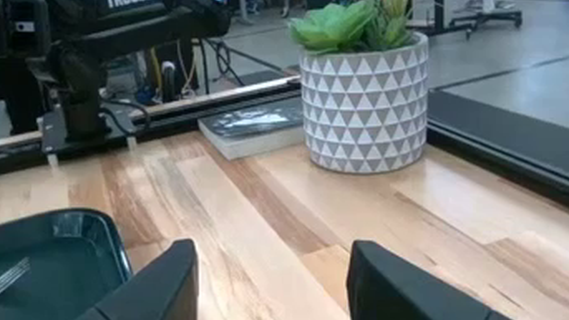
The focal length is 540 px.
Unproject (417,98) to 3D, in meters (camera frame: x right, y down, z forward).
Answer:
(0.133, -0.062, 0.570)

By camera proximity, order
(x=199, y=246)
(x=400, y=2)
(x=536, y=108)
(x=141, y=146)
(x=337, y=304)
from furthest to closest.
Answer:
1. (x=536, y=108)
2. (x=141, y=146)
3. (x=400, y=2)
4. (x=199, y=246)
5. (x=337, y=304)

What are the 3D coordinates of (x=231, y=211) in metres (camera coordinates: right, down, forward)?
(-0.054, 0.051, 0.523)

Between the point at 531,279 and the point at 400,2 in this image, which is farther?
the point at 400,2

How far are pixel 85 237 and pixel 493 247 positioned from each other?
35.5cm

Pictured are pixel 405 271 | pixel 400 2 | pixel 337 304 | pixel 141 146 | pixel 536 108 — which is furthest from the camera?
pixel 536 108

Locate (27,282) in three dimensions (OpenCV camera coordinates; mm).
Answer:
(-221, 105, 432)

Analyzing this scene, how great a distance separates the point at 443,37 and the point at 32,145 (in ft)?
13.638

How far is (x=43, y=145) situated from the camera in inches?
26.86

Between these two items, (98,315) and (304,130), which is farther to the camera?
(304,130)

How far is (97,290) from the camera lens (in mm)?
414

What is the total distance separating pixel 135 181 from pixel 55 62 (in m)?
0.184

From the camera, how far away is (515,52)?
381.1 centimetres

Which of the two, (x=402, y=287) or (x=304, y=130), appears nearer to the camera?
(x=402, y=287)

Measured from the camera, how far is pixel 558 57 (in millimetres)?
3621

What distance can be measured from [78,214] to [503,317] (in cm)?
47.8

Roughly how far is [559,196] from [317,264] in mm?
221

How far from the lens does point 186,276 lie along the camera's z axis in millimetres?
84

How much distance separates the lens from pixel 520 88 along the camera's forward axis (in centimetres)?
314.0

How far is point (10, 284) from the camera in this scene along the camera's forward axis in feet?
1.405

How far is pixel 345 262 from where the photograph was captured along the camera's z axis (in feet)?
1.402

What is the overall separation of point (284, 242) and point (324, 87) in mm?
178

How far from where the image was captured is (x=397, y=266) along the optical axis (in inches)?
3.69
